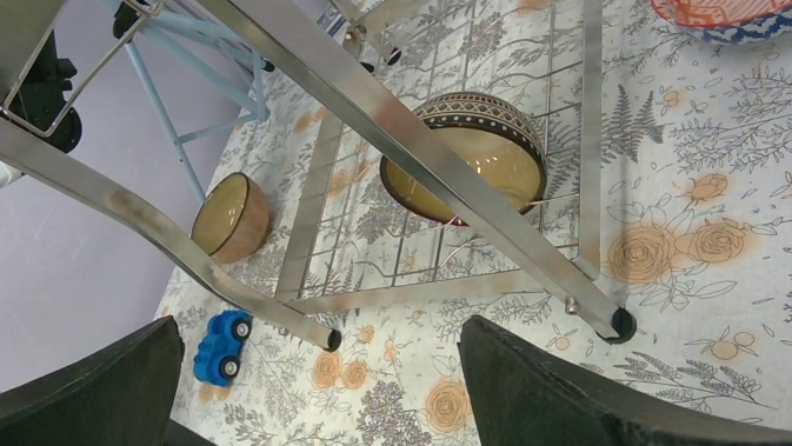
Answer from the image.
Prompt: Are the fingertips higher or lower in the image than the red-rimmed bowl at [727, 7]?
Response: lower

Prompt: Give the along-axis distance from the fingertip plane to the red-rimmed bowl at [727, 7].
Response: 27.3 centimetres

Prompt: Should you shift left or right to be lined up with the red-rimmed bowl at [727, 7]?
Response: right

